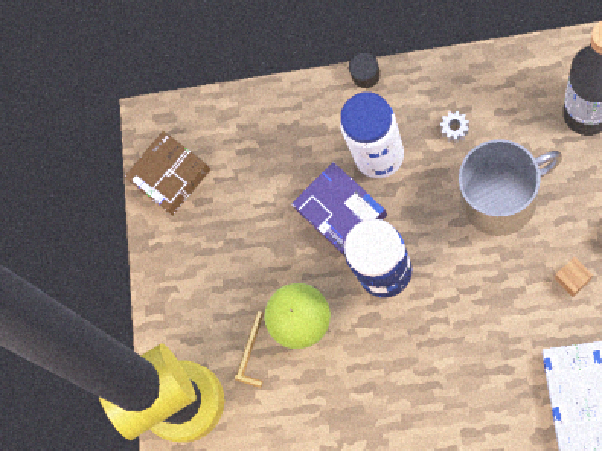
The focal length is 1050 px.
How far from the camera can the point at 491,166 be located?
49.84 inches

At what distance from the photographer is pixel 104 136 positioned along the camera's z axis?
2.381 m

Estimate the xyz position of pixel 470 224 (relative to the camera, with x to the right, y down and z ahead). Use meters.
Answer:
(0.203, -0.001, 1.258)

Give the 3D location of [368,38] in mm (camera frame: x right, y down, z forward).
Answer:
(149, -415, 2326)

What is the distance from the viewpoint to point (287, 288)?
3.994 feet

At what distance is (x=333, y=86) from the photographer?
4.368 feet

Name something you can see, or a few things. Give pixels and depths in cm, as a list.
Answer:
- block [573,276]: 119.2 cm
- hex key [247,352]: 126.1 cm

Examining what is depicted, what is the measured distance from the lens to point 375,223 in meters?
1.136

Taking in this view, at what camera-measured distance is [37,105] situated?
242.9cm

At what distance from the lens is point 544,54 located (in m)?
1.292

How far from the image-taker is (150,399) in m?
1.077

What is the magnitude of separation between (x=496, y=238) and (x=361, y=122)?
22.9cm
